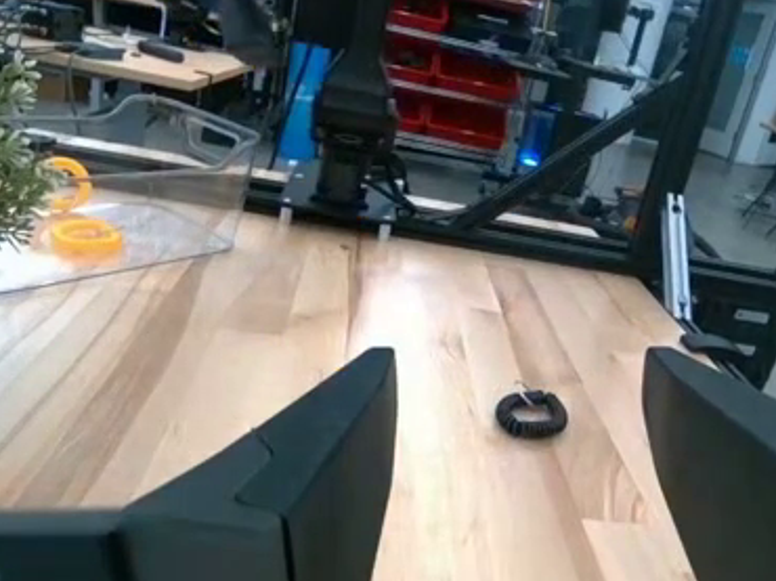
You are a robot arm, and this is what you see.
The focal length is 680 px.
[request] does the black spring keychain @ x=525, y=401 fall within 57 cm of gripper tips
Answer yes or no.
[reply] yes
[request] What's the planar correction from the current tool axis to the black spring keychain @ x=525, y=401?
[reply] 3.2 cm to the right and 19.8 cm down
